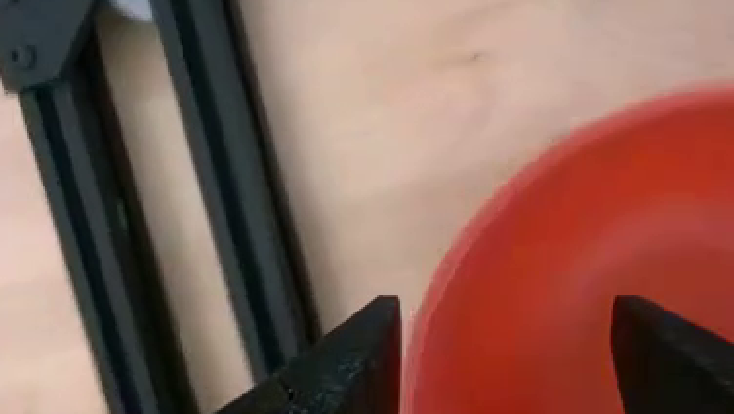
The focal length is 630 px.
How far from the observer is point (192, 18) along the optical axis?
223 mm

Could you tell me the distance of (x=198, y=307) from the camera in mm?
239

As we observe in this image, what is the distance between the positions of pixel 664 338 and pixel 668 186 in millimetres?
110

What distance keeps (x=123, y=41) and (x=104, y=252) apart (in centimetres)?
7.5

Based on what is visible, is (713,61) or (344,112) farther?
(344,112)

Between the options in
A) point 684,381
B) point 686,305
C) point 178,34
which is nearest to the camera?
point 684,381

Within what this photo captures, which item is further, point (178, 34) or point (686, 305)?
point (178, 34)

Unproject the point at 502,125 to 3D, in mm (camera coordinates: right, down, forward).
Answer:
(46, -28, 211)

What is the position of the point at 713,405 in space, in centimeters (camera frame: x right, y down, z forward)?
(4.0, 2.3, 6.8)

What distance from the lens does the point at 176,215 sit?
238 mm

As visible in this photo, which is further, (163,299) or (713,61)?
(163,299)

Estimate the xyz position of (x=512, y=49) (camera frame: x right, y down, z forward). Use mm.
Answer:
(49, -53, 208)

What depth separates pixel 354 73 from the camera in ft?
0.737

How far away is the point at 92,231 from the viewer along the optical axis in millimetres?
236

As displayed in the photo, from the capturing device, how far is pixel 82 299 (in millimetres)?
236

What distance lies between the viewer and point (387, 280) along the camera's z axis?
0.741 feet

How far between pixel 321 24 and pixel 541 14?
0.077m

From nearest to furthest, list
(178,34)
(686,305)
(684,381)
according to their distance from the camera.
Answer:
(684,381), (686,305), (178,34)

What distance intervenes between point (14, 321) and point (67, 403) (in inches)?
1.49

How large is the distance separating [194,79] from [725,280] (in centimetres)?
18.5

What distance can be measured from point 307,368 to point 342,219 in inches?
5.97

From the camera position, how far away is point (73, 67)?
23.0cm

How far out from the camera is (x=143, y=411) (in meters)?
0.235
